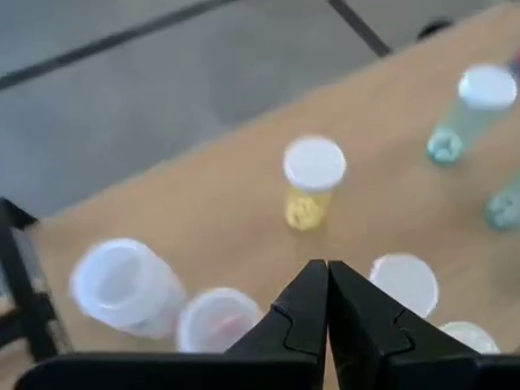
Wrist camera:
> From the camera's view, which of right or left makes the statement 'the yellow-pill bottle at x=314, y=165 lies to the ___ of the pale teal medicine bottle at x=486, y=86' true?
left
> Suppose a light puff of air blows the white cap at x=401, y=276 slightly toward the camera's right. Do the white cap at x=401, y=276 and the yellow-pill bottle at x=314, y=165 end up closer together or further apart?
further apart
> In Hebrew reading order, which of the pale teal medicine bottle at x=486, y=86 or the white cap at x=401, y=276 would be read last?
the white cap
